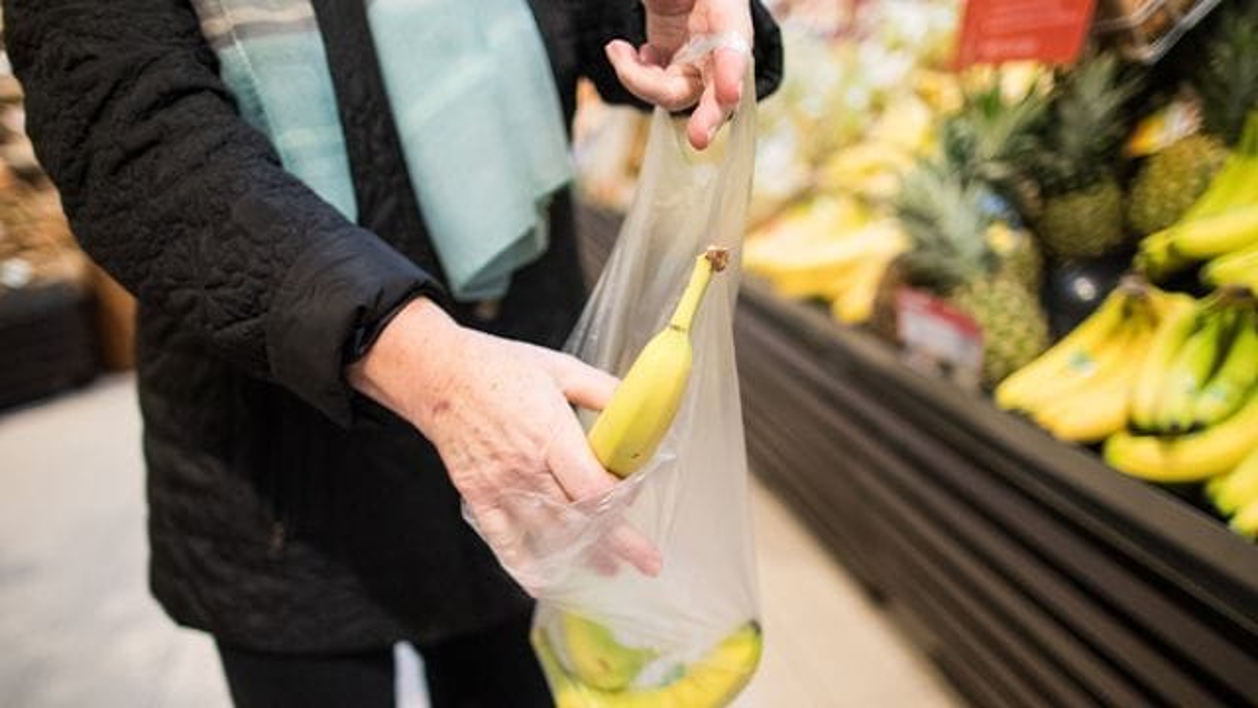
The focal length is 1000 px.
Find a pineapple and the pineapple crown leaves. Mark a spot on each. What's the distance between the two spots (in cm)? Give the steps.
Pineapple: pixel (970, 266), depth ≈ 130.4 cm
Pineapple crown leaves: pixel (1084, 124), depth ≈ 119.5 cm
Difference in the image plane ≈ 18.8 cm
Depth difference = 130.4 − 119.5 = 10.9 cm
Distance = √(difference in the image plane² + depth difference²) = √(18.8² + 10.9²) = 21.7 cm
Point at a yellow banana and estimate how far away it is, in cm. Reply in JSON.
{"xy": [653, 382], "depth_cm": 52.3}
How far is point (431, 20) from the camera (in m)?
0.667
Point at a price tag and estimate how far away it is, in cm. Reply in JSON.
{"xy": [940, 339], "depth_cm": 127.7}
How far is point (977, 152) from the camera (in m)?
1.325
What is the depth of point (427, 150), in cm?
67.6
